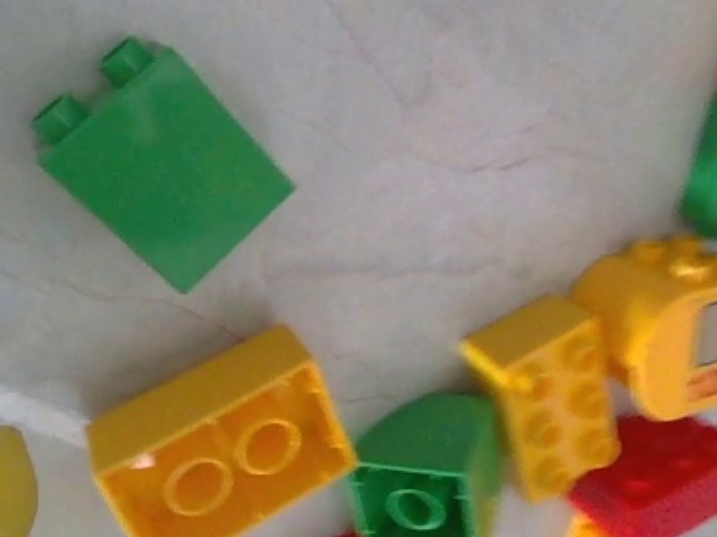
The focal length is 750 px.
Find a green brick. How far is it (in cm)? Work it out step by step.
Position in the image: (160, 162)
Endpoints: (95, 95), (236, 244)
Size in the image = √((236 - 95)² + (244 - 95)²) = 205 px
Physical size ≈ 3.9 cm
Depth = focal length · physical size / size in the image = 750 · 3.9 / 205 = 14.3 cm
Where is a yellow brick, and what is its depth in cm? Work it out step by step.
Position in the image: (220, 444)
Endpoints: (113, 509), (325, 390)
Size in the image = √((325 - 113)² + (509 - 390)²) = 243 px
Physical size ≈ 4.7 cm
Depth = focal length · physical size / size in the image = 750 · 4.7 / 243 = 14.5 cm
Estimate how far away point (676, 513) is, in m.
0.21
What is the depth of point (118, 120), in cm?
13.4
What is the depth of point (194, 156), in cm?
14.2
